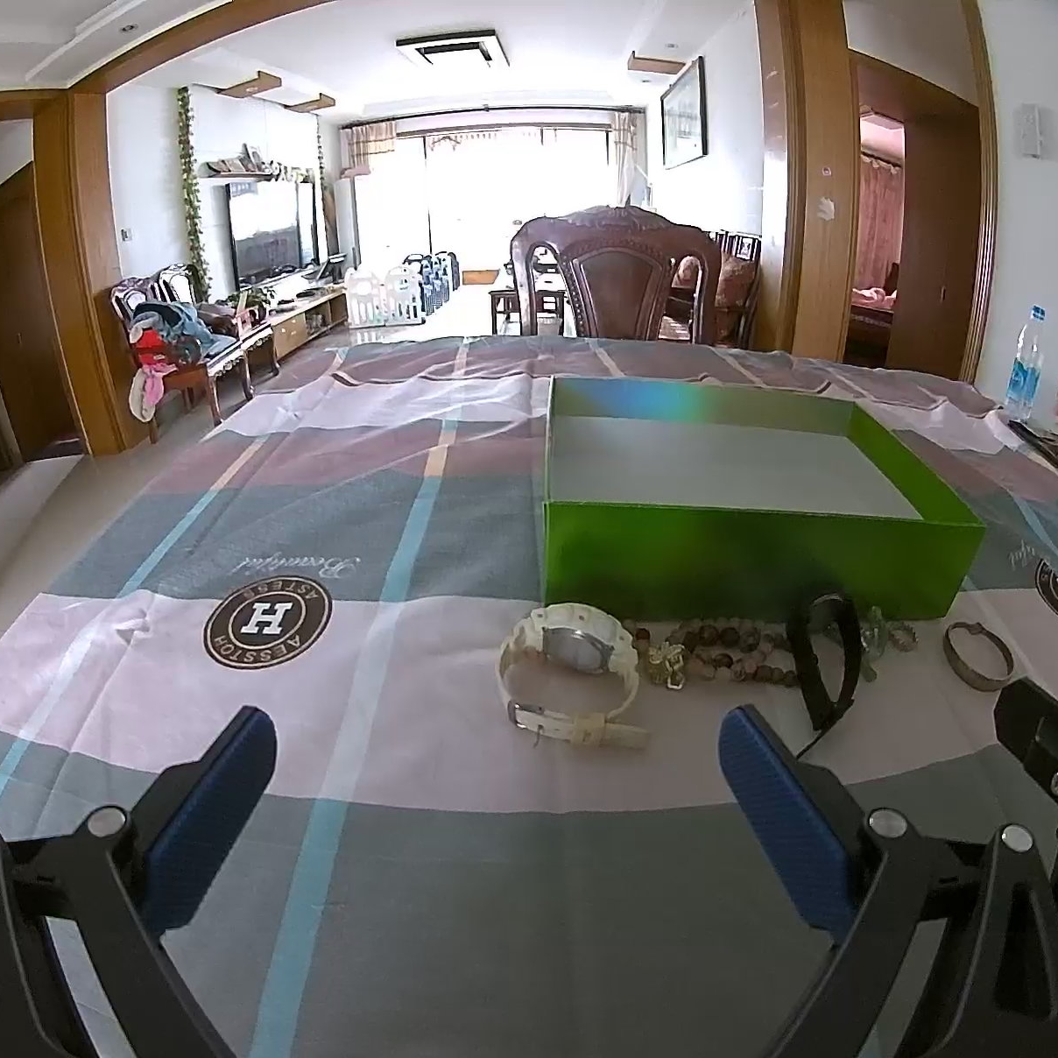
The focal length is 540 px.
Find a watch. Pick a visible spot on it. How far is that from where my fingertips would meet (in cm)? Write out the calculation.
Where the fingertips would meet: pixel (494, 696), depth ≈ 13.1 cm
Watch: pixel (580, 638), depth ≈ 23.8 cm
Forward = object depth − fingertip depth = 23.8 − 13.1 = 10.7 cm
Right of the fingertips ≈ 3.8 cm
Down from the fingertips ≈ 0.2 cm
Straight-line distance = √(forward² + right² + down²) = √(10.7² + 3.8² + 0.2²) = 11.4 cm
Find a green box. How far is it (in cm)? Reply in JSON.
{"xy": [867, 527], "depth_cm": 23.1}
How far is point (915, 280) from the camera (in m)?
2.155
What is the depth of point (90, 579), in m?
0.332
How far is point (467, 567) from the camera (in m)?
0.330
